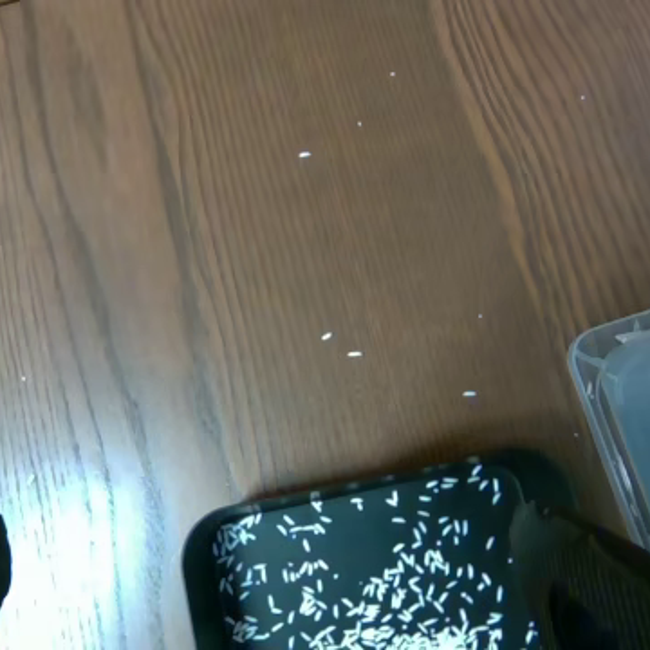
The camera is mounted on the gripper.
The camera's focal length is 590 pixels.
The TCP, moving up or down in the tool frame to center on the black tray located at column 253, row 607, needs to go 20 centimeters down.
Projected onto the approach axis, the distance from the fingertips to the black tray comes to 14 centimeters.
